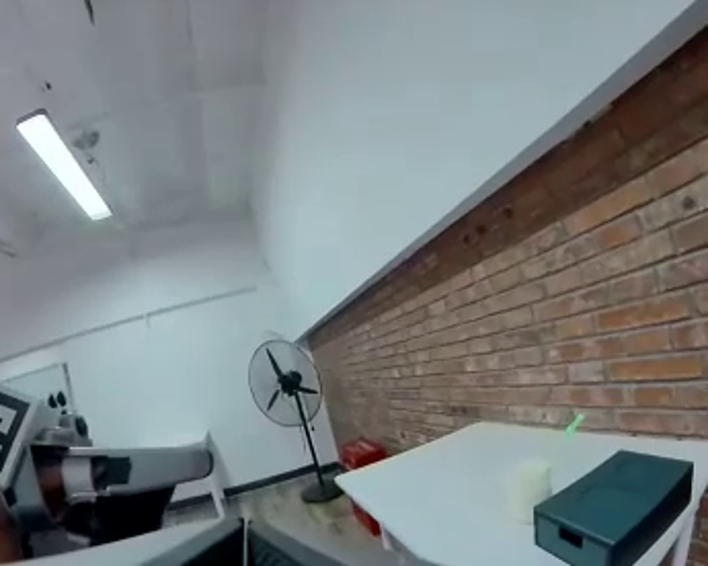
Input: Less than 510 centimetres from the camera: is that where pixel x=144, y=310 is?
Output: yep
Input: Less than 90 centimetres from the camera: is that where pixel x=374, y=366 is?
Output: nope
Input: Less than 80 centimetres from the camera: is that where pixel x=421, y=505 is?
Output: yep
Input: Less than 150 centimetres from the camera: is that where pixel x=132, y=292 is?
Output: nope
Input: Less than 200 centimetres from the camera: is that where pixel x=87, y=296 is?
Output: nope
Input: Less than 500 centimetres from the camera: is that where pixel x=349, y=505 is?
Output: yep
